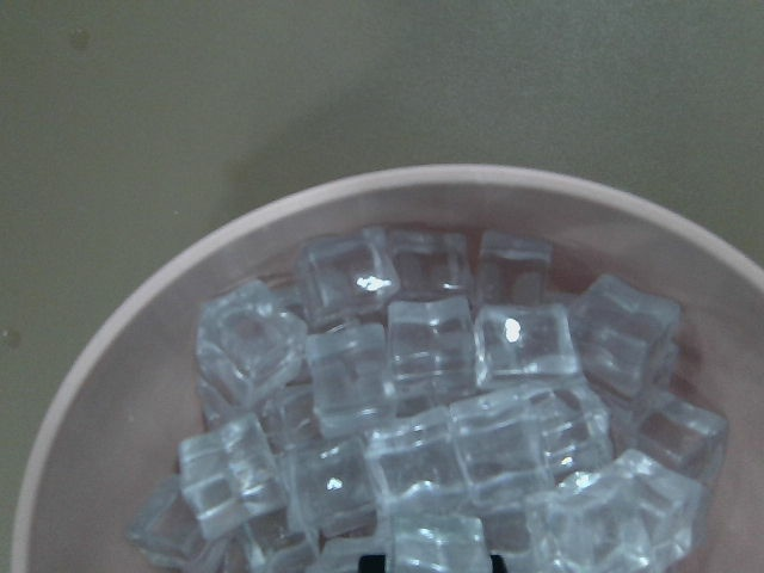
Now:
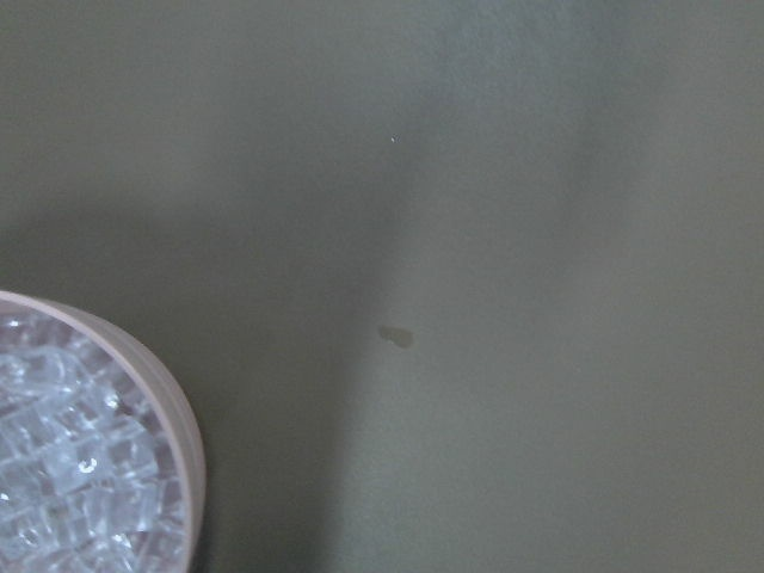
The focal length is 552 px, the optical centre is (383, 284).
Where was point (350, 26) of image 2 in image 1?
out of view
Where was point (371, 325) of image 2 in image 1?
out of view
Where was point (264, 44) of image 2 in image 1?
out of view
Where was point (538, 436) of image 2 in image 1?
out of view
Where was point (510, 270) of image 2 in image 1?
out of view
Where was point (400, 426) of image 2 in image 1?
out of view
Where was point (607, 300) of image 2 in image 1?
out of view
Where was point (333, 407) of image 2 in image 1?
out of view
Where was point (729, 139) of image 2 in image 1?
out of view
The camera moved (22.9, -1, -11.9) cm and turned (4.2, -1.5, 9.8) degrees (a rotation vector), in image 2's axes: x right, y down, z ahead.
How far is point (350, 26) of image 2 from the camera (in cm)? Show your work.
In image 1: out of view, so can't triangulate
Estimated depth ≈ 31.5 cm
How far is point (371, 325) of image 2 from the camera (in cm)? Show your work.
In image 1: out of view, so can't triangulate
Estimated depth ≈ 32.6 cm
